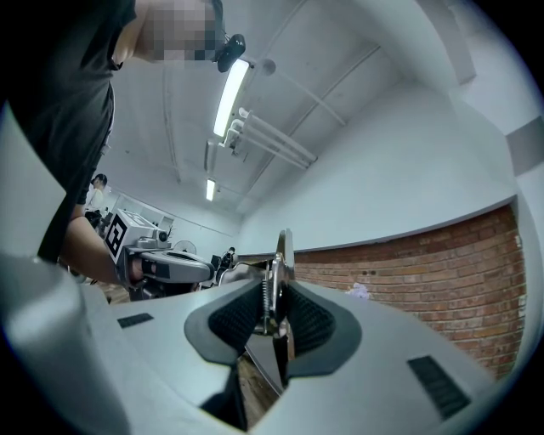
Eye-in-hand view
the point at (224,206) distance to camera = 4.82 meters
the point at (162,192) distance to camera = 3.77 meters
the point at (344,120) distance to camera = 1.40 meters
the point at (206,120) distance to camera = 1.96 meters
